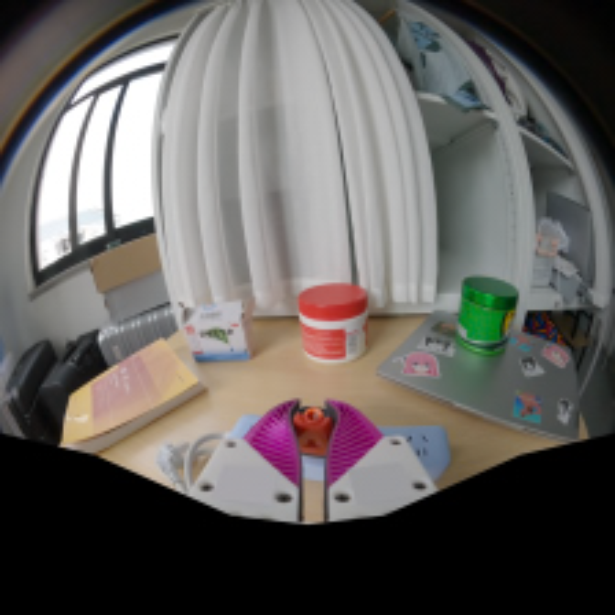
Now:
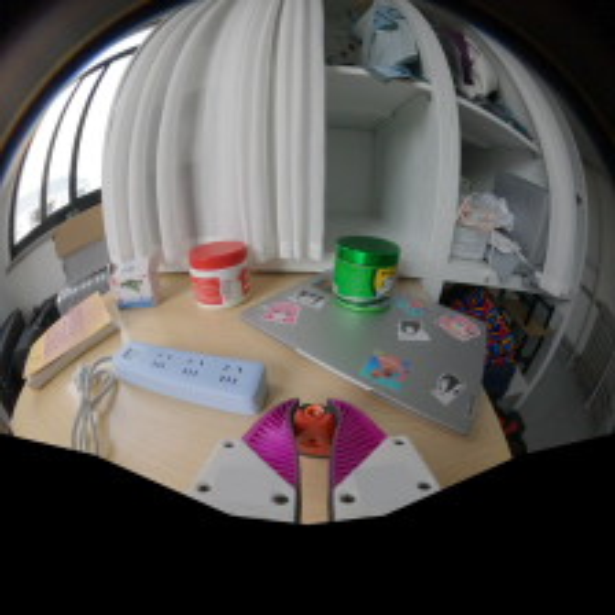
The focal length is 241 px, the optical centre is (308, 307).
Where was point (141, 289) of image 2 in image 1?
[231, 340]
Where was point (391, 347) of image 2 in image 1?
[523, 385]
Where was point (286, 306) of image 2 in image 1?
[422, 356]
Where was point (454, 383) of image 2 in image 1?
[567, 405]
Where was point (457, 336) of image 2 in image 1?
[557, 364]
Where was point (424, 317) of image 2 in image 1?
[533, 351]
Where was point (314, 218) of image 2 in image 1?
[428, 257]
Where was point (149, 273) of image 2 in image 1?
[243, 321]
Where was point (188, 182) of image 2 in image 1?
[277, 214]
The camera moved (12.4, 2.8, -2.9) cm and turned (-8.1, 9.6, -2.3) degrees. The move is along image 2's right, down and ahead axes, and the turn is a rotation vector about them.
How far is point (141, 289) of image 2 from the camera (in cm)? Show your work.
Same point in image 1: (231, 340)
Lens distortion: too large to triangulate
Depth by eye ≈ 34.8 cm
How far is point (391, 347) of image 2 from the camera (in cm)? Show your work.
Same point in image 1: (523, 385)
Lens distortion: too large to triangulate
Depth by eye ≈ 26.1 cm
